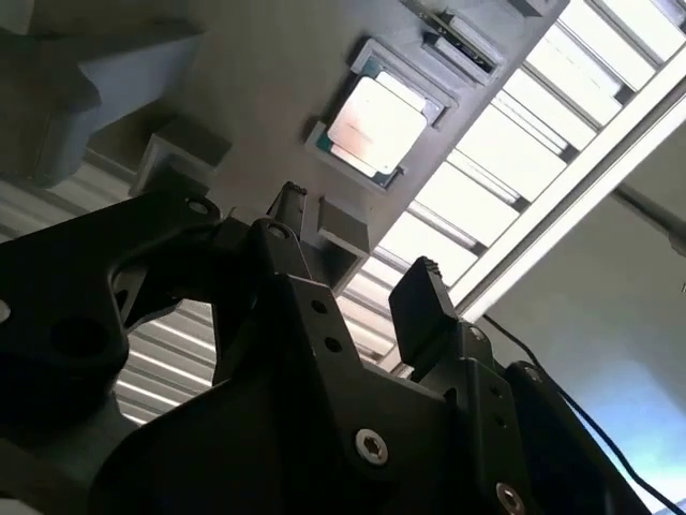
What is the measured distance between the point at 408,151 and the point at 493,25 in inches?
2.93

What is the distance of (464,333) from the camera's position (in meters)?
0.116

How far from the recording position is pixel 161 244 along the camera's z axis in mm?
89

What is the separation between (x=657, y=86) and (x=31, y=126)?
0.290m

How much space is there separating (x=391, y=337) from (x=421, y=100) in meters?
0.181

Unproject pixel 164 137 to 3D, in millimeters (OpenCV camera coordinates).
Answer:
(-85, -57, 202)

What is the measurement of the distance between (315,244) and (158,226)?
18.6cm

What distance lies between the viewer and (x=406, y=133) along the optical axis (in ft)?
0.734

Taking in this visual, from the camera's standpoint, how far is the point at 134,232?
0.284 feet

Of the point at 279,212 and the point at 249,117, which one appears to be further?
the point at 249,117

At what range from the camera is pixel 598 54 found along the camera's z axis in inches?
8.84

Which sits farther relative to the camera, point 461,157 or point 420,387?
point 461,157

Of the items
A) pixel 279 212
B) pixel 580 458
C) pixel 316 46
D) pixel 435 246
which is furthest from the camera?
pixel 435 246

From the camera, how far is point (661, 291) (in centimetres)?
123.4

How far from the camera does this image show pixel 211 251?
101mm

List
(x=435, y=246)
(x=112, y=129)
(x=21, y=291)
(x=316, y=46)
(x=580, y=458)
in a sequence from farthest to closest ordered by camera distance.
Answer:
1. (x=435, y=246)
2. (x=112, y=129)
3. (x=316, y=46)
4. (x=580, y=458)
5. (x=21, y=291)

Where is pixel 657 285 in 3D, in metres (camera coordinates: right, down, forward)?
(0.918, 0.085, 1.222)

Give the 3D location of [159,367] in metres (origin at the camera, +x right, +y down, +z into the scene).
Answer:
(-0.149, 0.090, 0.343)

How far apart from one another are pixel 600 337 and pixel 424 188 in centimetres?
136.1

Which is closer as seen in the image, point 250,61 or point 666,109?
point 250,61

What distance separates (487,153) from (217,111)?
158mm

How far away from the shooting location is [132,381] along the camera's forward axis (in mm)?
351

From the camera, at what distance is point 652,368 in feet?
4.849
